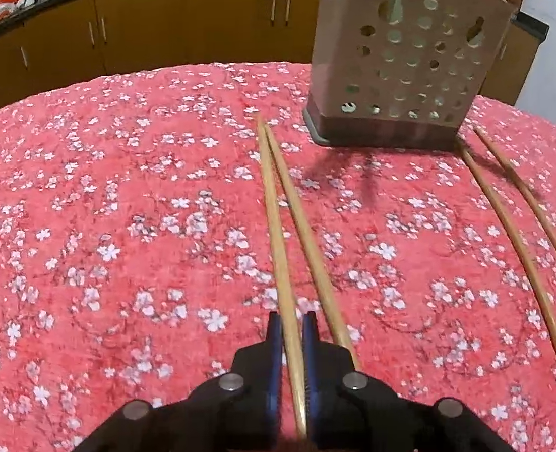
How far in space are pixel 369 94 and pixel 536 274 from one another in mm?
165

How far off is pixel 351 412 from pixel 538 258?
0.19 m

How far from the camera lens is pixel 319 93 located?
0.663ft

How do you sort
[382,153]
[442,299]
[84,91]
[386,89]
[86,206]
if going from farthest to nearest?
[84,91], [382,153], [386,89], [86,206], [442,299]

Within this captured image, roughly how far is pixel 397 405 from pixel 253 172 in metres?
0.16

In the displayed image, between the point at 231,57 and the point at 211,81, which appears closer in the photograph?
the point at 211,81

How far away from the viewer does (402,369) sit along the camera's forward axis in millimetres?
116

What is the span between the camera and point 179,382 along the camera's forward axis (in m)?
0.11

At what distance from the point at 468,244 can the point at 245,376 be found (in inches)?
6.15

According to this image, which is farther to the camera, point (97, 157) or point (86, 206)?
point (97, 157)

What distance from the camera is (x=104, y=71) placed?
109.4 centimetres

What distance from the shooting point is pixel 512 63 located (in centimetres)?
123.4

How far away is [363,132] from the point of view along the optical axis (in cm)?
21.5

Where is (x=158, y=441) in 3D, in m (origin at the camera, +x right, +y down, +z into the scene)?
(-0.031, 0.053, 0.060)

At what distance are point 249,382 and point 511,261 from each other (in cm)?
18.0

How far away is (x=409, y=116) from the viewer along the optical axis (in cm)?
20.8

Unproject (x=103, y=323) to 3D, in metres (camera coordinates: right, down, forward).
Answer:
(-0.081, 0.043, 0.121)

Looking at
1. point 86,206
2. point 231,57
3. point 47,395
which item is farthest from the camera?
point 231,57

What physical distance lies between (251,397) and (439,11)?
0.717 ft

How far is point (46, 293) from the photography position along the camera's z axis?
12.7 centimetres

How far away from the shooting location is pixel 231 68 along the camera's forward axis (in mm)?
306

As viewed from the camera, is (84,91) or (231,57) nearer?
(84,91)

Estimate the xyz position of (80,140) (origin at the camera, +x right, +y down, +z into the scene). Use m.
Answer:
(-0.166, -0.074, 0.216)
